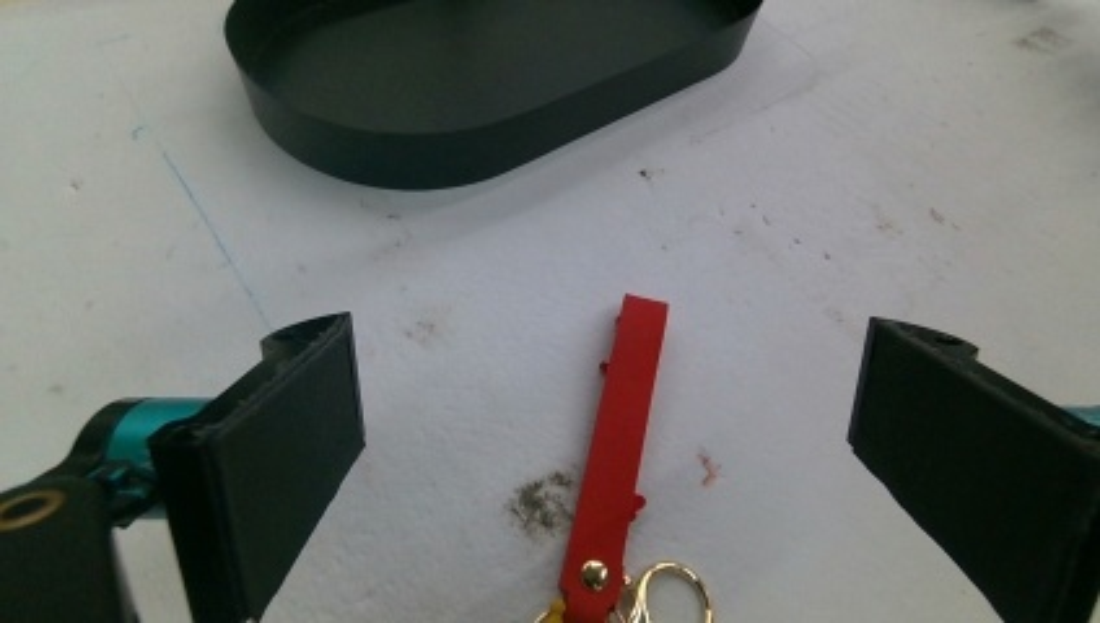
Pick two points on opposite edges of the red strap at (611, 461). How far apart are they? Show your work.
Real size: about 1.5 cm
Edges: (589, 456), (637, 467)
Size in pixels = sqrt((637 - 589)^2 + (467 - 456)^2) = 49 px
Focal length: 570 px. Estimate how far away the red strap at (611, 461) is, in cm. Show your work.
Depth = focal length * real size / size in pixels = 570 * 1.5 / 49 = 17.4 cm
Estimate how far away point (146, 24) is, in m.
0.276
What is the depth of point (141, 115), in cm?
24.2
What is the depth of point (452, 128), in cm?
26.2
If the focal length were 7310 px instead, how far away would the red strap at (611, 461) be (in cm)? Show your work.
Depth = focal length * real size / size in pixels = 7310 * 1.5 / 49 = 223.8 cm
